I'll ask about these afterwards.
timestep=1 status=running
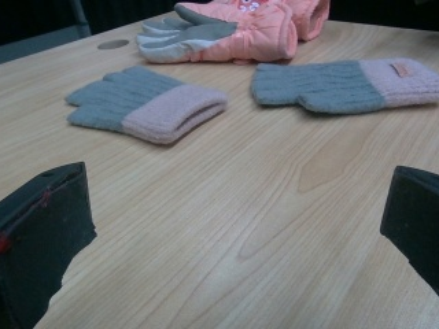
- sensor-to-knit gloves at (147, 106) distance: 10.0 in
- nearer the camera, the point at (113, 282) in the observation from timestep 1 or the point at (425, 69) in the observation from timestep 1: The point at (113, 282) in the observation from timestep 1
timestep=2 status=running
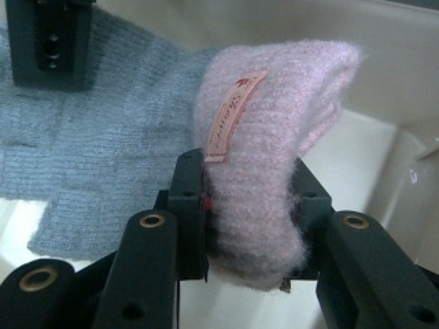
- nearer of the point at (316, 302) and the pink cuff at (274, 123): The pink cuff at (274, 123)
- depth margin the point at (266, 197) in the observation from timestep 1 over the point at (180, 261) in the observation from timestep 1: 1.2 in
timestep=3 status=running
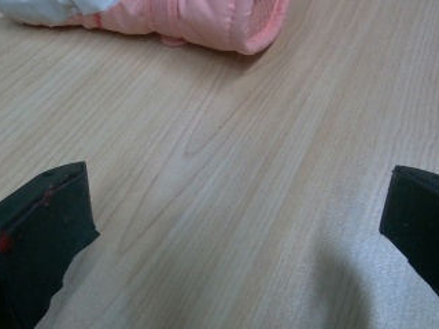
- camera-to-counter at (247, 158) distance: 5.3 in
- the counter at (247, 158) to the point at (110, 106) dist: 3.1 in
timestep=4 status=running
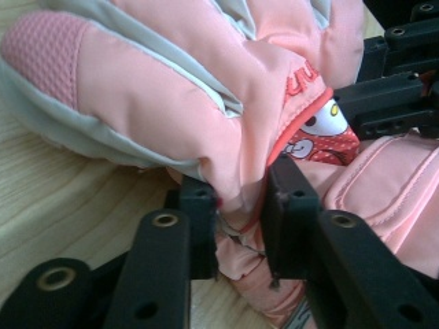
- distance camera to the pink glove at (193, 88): 3.0 in
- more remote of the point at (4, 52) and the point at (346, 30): The point at (346, 30)
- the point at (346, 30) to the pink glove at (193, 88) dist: 2.3 in
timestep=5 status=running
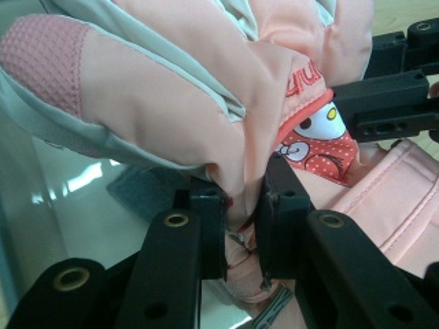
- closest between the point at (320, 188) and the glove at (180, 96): The glove at (180, 96)
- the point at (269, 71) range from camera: 3.2 in
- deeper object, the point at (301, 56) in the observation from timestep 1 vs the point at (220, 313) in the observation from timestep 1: The point at (301, 56) in the observation from timestep 1
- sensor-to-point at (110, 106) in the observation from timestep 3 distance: 6.2 in
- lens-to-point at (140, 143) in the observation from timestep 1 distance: 9.2 in
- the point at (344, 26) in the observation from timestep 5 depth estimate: 4.1 in
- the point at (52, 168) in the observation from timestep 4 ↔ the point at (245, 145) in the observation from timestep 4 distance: 2.9 in
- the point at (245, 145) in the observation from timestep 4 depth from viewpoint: 3.4 in
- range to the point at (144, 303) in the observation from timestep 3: 4.1 in
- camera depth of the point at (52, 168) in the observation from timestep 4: 4.3 in
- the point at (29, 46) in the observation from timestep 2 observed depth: 3.1 in
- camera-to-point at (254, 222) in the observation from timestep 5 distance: 3.8 in
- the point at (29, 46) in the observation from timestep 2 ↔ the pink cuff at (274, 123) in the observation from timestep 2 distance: 2.8 in
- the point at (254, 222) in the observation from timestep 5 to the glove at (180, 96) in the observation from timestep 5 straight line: 1.8 in
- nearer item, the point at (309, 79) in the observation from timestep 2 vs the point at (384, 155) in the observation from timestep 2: The point at (309, 79) in the observation from timestep 2
